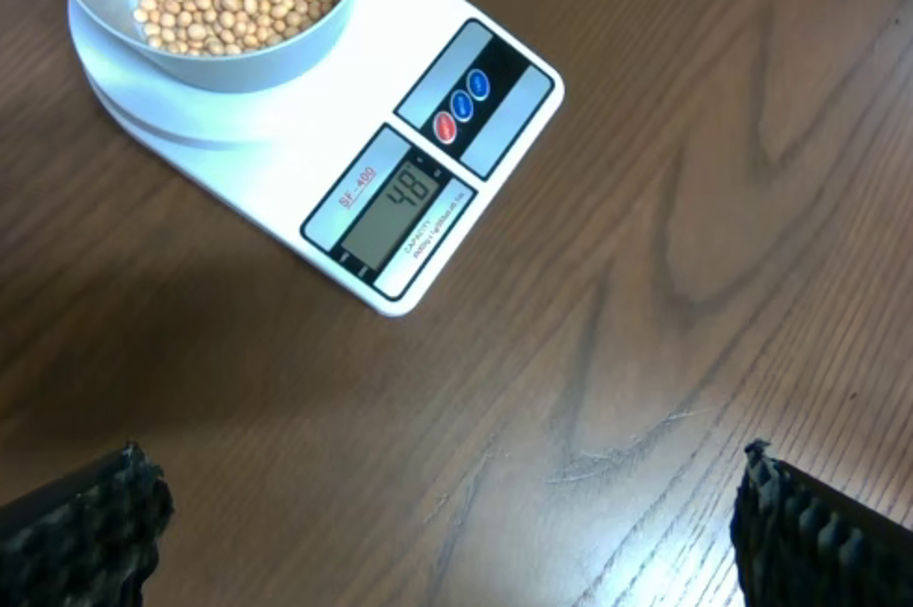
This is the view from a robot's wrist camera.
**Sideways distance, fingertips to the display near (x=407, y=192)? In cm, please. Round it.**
2 centimeters to the left

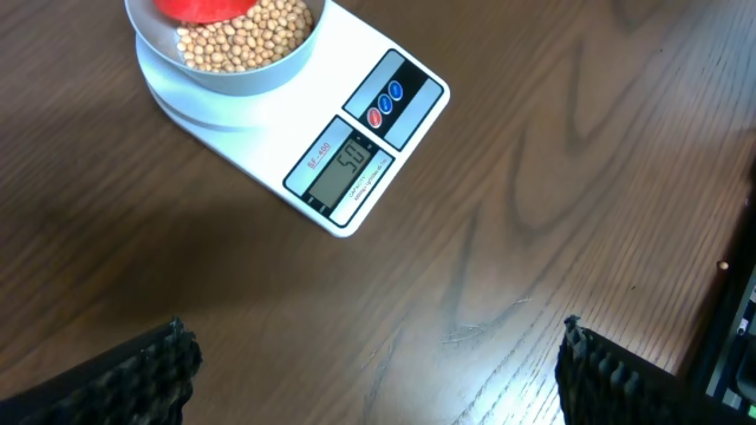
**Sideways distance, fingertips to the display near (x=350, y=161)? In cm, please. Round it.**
2 centimeters to the left

